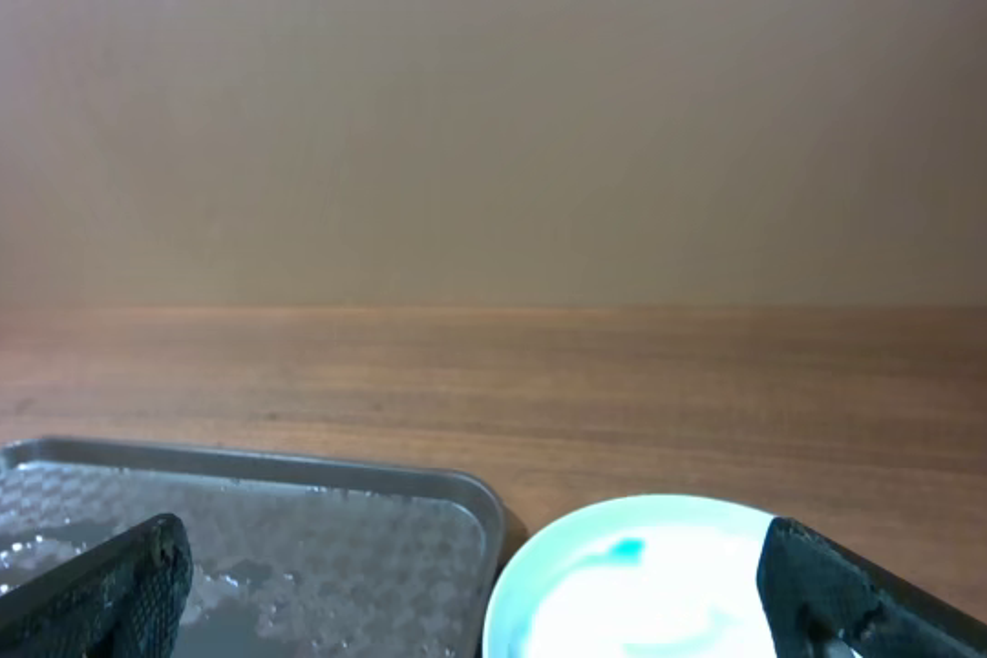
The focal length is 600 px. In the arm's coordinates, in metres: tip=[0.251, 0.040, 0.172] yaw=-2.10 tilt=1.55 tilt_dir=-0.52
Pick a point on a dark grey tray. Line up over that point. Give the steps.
Dark grey tray: at (344, 549)
Spot straight below the gripper: below the image
Error right in the image ≈ -0.093 m
Error up in the image ≈ 0.181 m
Image right, in the arm's axes = (cos(yaw), sin(yaw)) = (cos(-2.10), sin(-2.10)) = (-0.505, -0.863)
Image up, in the arm's axes = (-sin(yaw), cos(yaw)) = (0.863, -0.505)
Move = error right × image right + error up × image up = -0.093 × (-0.505, -0.863) + 0.181 × (0.863, -0.505) = (0.203, -0.011) m
Target = tip + move = (0.251, 0.040) + (0.203, -0.011) = (0.454, 0.029) m
Distance to move = √(0.203² + (-0.011)²) = 0.203 m
Lined up already (within 0.02 m)? 0.203 ≥ 0.02, so no
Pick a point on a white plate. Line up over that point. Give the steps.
White plate: at (629, 583)
Spot straight below the gripper: below the image
Error right in the image ≈ 0.062 m
Error up in the image ≈ 0.144 m
Image right, in the arm's axes = (cos(yaw), sin(yaw)) = (cos(-2.10), sin(-2.10)) = (-0.505, -0.863)
Image up, in the arm's axes = (-sin(yaw), cos(yaw)) = (0.863, -0.505)
Move = error right × image right + error up × image up = 0.062 × (-0.505, -0.863) + 0.144 × (0.863, -0.505) = (0.093, -0.126) m
Target = tip + move = (0.251, 0.040) + (0.093, -0.126) = (0.344, -0.086) m
Distance to move = √(0.093² + (-0.126)²) = 0.157 m
Lined up already (within 0.02 m)? 0.157 ≥ 0.02, so no
